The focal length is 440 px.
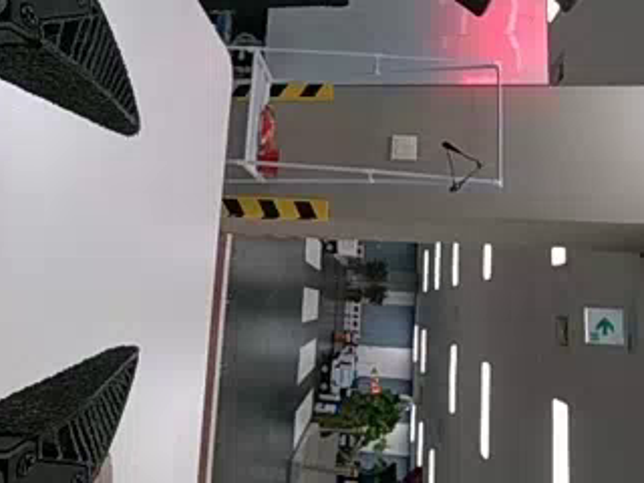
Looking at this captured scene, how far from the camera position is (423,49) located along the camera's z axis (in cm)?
230.3

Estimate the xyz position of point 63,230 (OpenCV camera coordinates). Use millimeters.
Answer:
(-195, -8, 321)

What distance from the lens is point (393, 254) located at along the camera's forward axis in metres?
10.287

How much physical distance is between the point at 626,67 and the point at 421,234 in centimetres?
195.5

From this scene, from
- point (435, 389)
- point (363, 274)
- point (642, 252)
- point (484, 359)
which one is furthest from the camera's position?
point (363, 274)

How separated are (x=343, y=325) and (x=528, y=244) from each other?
772.9 cm

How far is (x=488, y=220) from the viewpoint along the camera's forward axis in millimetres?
2136

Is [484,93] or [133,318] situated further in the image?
[484,93]

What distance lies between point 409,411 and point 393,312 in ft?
7.080

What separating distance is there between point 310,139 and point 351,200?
386 millimetres

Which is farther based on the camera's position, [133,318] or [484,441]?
[484,441]

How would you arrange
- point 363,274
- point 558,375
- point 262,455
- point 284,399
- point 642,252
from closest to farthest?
point 642,252 → point 558,375 → point 262,455 → point 284,399 → point 363,274

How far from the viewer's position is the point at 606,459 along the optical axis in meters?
3.044

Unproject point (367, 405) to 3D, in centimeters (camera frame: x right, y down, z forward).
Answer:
(91.1, 332.7, 885.8)

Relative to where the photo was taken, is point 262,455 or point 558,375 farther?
point 262,455

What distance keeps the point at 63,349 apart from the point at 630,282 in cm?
335.1

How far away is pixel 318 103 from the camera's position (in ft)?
7.502

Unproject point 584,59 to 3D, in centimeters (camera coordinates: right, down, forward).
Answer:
(219.0, -152.2, 366.1)

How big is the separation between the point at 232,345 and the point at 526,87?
260.3 centimetres

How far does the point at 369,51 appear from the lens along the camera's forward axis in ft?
7.633

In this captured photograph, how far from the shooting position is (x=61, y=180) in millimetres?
315

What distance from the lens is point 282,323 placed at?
5263mm

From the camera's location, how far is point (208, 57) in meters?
0.573
